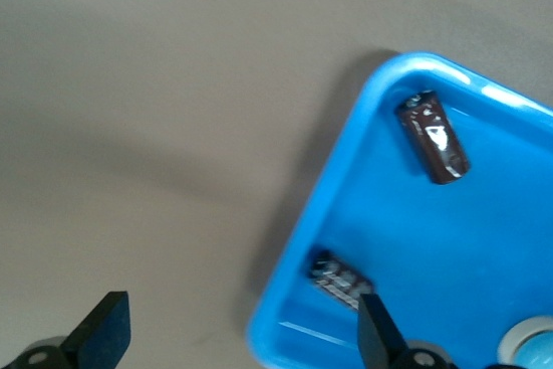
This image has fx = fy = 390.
Estimate the actual length of the dark capacitor at (427, 125). Reply in plain English.
About 6.5cm, I think.

camera to the dark capacitor at (427, 125) distance pls
Reply in plain English.
Close to 25.3cm.

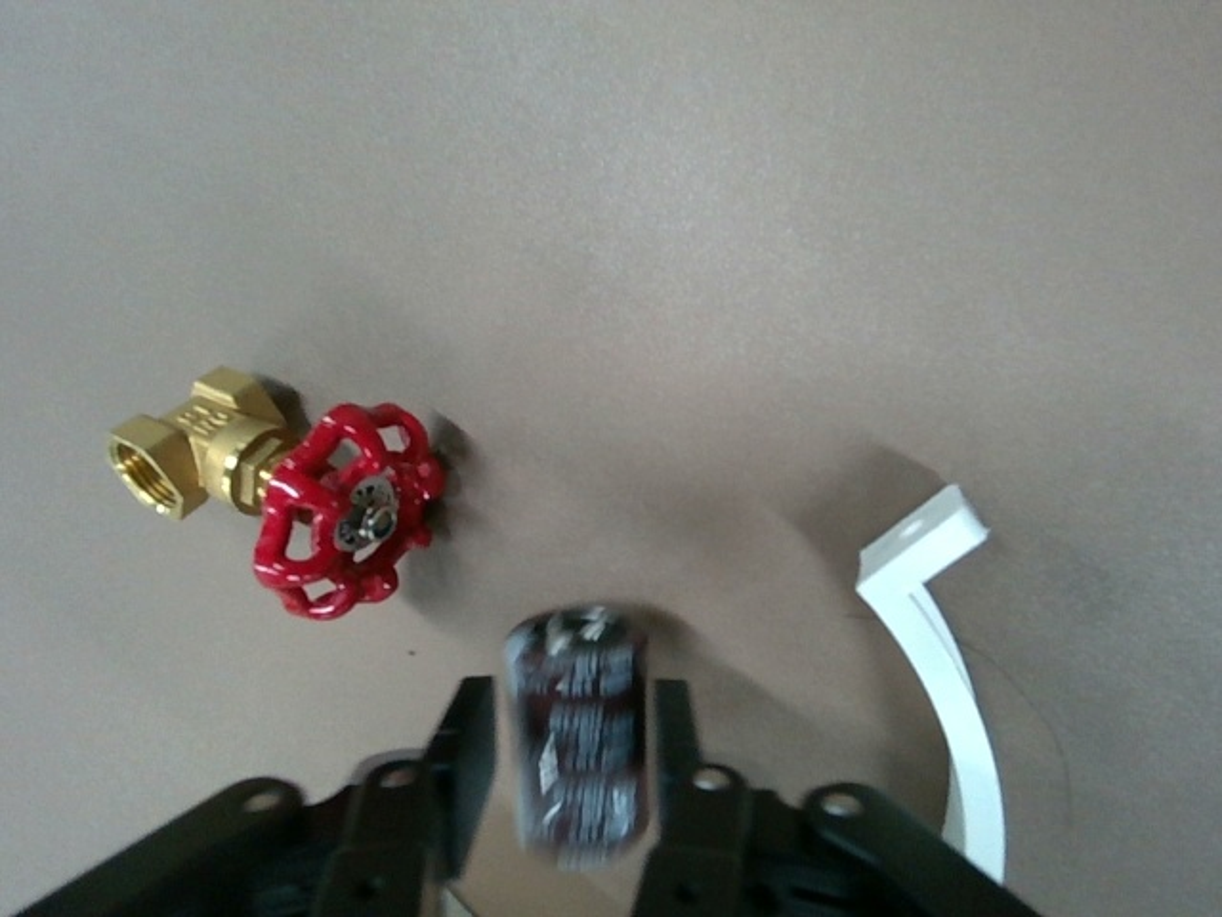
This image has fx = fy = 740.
Estimate the actual length of the capacitor. Reply in plain English.
About 5.3cm, I think.

camera to the red valve wheel distance pls
Reply in plain English.
Close to 16.2cm.

